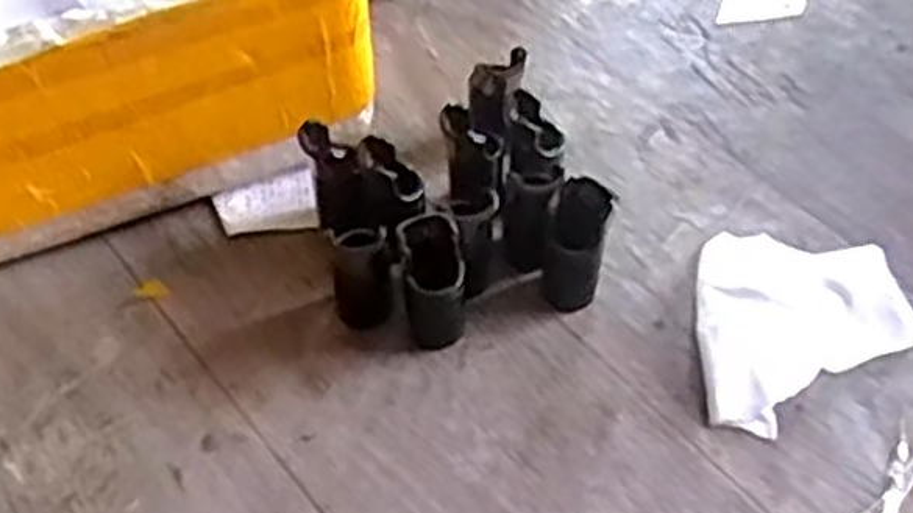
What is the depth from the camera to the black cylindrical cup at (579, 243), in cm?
42.1
